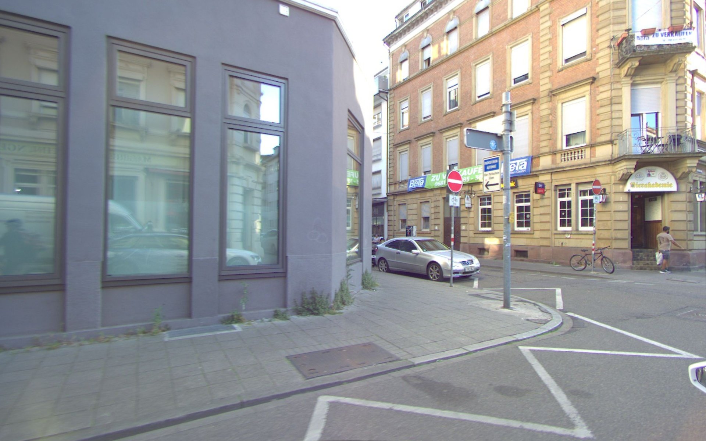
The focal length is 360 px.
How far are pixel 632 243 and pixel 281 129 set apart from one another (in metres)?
17.8

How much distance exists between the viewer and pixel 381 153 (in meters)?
30.2

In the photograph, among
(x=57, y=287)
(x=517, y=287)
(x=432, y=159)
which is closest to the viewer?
(x=57, y=287)

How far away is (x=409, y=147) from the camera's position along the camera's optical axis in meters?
27.1

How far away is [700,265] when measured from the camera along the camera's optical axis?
1571cm

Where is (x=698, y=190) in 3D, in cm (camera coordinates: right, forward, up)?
(1385, 1463, 125)

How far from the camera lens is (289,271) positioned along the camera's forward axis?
604 centimetres

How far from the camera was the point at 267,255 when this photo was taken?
6243 mm

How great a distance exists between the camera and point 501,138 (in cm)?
738

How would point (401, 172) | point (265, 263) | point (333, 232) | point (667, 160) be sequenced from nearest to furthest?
point (265, 263) → point (333, 232) → point (667, 160) → point (401, 172)

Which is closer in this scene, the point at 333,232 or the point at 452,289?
the point at 333,232

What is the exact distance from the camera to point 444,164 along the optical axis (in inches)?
950

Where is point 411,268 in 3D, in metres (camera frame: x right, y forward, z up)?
(1.99, 12.93, -1.56)

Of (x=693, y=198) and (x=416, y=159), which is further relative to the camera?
(x=416, y=159)

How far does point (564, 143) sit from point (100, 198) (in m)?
19.2

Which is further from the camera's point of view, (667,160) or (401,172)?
(401,172)

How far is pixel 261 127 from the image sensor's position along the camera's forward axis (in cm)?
595

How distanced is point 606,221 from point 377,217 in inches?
703

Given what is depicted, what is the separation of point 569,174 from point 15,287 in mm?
19173

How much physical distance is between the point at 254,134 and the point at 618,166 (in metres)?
15.4

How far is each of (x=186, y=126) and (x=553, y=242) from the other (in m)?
17.5

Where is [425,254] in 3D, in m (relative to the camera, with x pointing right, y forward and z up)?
(2.38, 12.25, -1.03)

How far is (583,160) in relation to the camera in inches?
645
